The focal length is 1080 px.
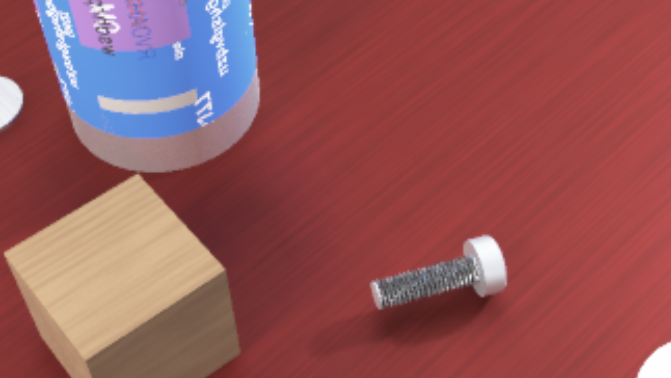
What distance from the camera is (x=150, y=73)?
0.28 meters

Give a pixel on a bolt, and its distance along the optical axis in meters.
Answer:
[447,277], 0.279 meters

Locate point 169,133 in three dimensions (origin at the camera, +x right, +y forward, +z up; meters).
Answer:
(-0.047, 0.304, 0.016)

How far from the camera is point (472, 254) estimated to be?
0.28m

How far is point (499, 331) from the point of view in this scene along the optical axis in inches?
11.02

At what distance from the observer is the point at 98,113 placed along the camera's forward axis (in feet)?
0.99

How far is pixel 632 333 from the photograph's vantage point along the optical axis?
27.9cm

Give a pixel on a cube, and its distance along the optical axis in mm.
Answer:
(127, 302), 243 mm

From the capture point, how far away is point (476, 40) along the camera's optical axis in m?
0.35

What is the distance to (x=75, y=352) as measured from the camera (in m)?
0.24

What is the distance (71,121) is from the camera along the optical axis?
0.33 m
